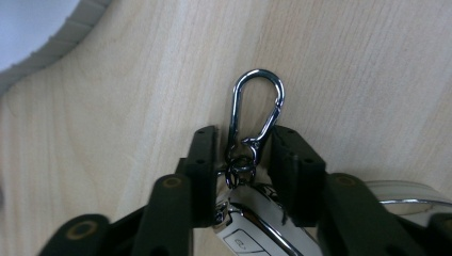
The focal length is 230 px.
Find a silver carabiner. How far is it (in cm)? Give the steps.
Pixel: (255, 142)
Edges: (248, 171), (262, 69)
Size in the image = √((262 − 248)² + (171 − 69)²) = 103 px
Actual size ≈ 4.4 cm
Depth = focal length × actual size / size in the image = 230 × 4.4 / 103 = 9.8 cm
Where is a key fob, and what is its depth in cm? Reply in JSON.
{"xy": [255, 228], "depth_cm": 8.2}
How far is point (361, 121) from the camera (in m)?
0.10
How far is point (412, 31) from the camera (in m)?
0.09
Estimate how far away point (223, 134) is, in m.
0.10
